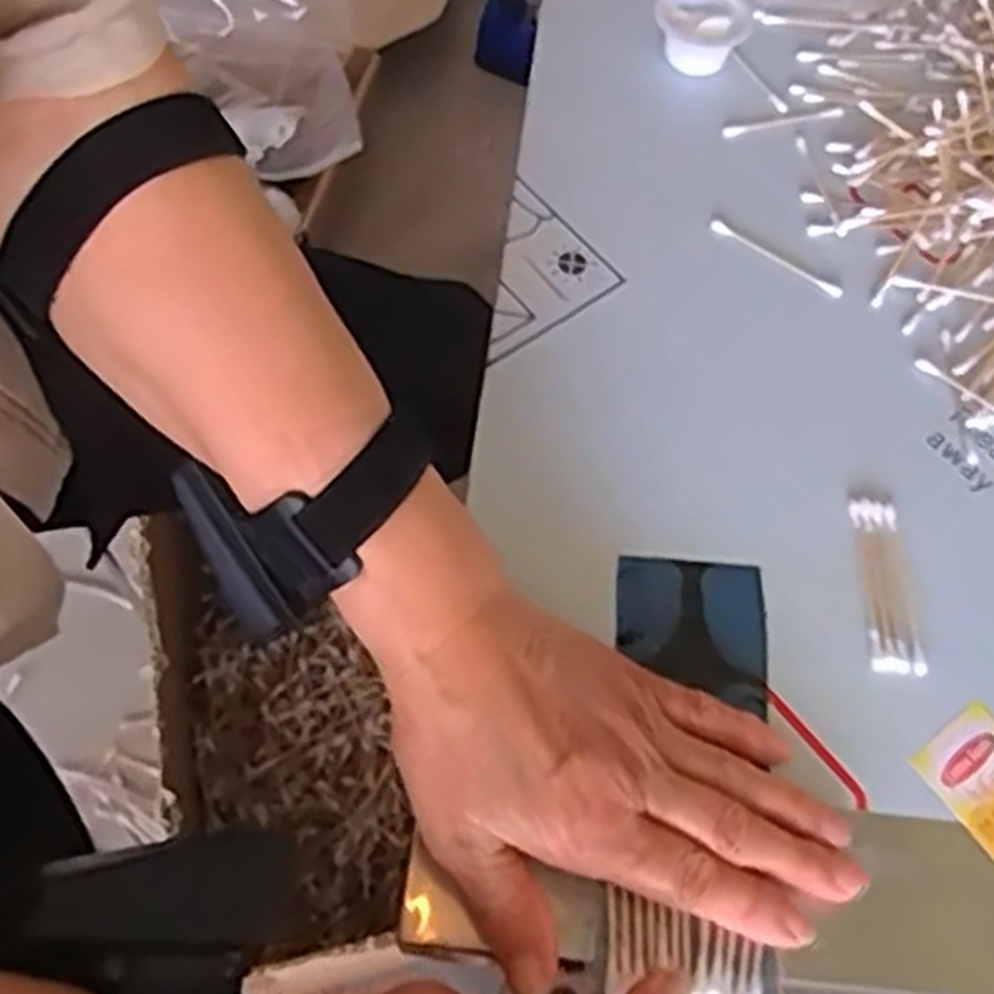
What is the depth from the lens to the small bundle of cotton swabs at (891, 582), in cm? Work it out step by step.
Edges: (868, 491), (899, 676)
Physical size parallel to the image plane: about 7.7 cm
Apparent size = sqrt((899 - 868)^2 + (676 - 491)^2) = 188 px
Focal length: about 1080 px
Distance from the camera = focal length * physical size / apparent size = 1080 * 7.7 / 188 = 44.2 cm
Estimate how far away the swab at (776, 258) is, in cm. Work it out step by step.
Edges: (710, 222), (842, 296)
Physical size parallel to the image plane: about 7.5 cm
Apparent size = sqrt((842 - 710)^2 + (296 - 222)^2) = 151 px
Distance from the camera = focal length * physical size / apparent size = 1080 * 7.5 / 151 = 53.6 cm
